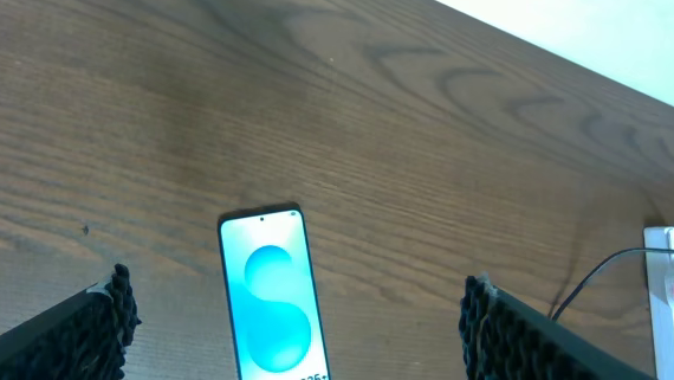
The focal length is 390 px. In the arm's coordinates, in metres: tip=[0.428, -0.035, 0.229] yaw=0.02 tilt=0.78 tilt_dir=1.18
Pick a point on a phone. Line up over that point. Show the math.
Phone: pixel (277, 326)
Going straight down, the gripper lands at: (192, 273)
Error right in the image: about 0.069 m
Error up in the image: about -0.040 m
Image right, in the arm's axes = (cos(yaw), sin(yaw)) = (cos(0.02), sin(0.02)) = (1.000, 0.020)
Image up, in the arm's axes = (-sin(yaw), cos(yaw)) = (-0.020, 1.000)
Move = error right * image right + error up * image up = 0.069 * (1.000, 0.020) + (-0.040) * (-0.020, 1.000) = (0.070, -0.039) m
New position = tip + move = (0.428, -0.035) + (0.070, -0.039) = (0.498, -0.074) m
Distance to move = sqrt(0.070^2 + (-0.039)^2) = 0.080 m
Lined up before the move (within 0.02 m)? 0.080 >= 0.02, so no
